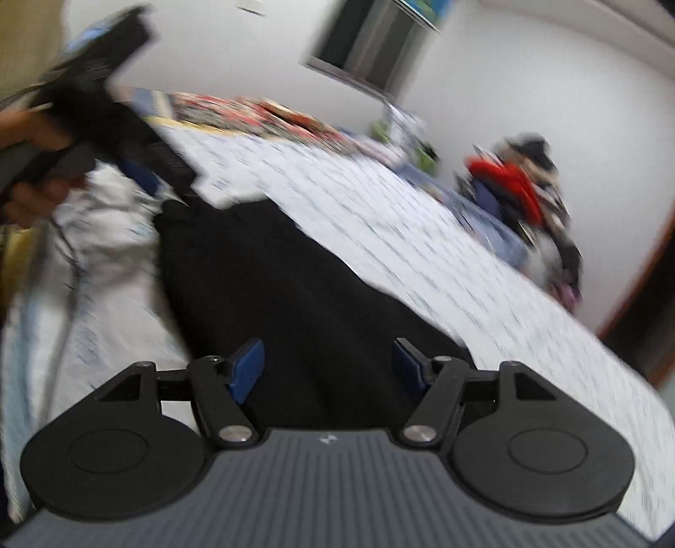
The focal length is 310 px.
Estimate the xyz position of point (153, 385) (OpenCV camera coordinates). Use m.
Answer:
(-0.046, 0.030, 0.069)

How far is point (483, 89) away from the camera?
2521 millimetres

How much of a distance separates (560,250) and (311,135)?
2102mm

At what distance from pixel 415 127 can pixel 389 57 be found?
0.741 meters

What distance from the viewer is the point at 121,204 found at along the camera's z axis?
0.880ft

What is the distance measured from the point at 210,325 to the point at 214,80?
230.9 centimetres

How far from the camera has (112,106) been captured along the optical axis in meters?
0.162

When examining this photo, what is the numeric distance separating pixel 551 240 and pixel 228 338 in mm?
2528

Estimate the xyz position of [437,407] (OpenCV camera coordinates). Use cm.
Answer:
(2.5, 3.2, 6.5)

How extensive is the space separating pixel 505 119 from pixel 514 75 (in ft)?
1.700

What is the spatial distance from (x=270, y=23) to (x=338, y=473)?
256.7 centimetres

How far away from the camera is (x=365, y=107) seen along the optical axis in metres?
2.629

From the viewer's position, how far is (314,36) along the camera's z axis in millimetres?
1989

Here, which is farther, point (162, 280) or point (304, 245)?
point (304, 245)

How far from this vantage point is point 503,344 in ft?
1.156

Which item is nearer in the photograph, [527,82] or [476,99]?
[527,82]

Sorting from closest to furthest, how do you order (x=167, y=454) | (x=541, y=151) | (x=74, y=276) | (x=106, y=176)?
(x=167, y=454), (x=74, y=276), (x=106, y=176), (x=541, y=151)

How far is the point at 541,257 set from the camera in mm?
1899

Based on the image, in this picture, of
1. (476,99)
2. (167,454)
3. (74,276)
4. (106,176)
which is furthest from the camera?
(476,99)

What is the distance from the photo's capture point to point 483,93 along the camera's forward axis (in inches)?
99.62

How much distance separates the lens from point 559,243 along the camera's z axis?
2.062 metres

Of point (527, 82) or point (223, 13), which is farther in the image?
point (527, 82)

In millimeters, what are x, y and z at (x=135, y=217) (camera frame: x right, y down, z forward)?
(-191, -52, 265)
